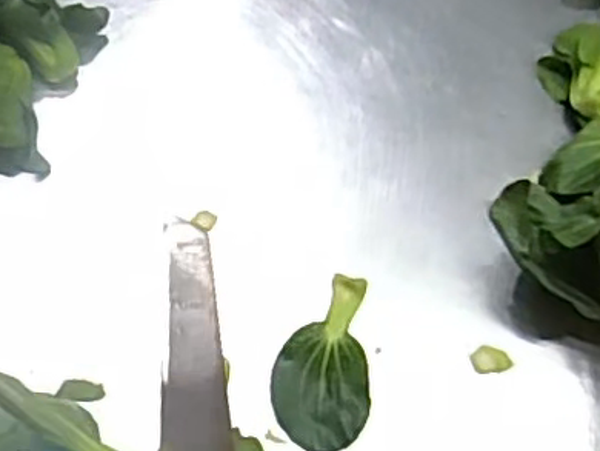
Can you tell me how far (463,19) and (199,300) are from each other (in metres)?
0.280

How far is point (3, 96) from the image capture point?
1.613ft

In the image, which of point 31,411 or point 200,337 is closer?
point 31,411

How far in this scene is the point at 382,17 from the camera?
60.9cm

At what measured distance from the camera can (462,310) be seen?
0.548m

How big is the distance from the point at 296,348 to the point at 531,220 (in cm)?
15.8

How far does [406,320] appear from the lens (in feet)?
1.754

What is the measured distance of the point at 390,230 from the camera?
55.6 cm

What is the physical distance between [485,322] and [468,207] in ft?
0.247

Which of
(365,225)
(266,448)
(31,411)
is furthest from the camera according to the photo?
(365,225)

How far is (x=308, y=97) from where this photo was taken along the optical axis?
58.5 cm

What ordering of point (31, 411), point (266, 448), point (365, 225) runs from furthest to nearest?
point (365, 225)
point (266, 448)
point (31, 411)

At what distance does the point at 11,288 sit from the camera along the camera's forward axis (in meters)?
0.533

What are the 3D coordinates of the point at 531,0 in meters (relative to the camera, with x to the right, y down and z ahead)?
(0.163, -0.159, 0.634)

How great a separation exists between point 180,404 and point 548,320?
228mm

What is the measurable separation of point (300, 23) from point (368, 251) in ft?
0.555

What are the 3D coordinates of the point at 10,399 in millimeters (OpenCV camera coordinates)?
(-102, 62, 302)

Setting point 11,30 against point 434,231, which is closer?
point 11,30

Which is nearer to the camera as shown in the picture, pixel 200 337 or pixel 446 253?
pixel 200 337

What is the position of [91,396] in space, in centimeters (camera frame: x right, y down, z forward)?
(-11.7, 9.6, 48.4)

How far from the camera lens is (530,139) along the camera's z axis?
0.596 metres

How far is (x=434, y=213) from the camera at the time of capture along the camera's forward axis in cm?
56.8

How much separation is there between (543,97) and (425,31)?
91mm
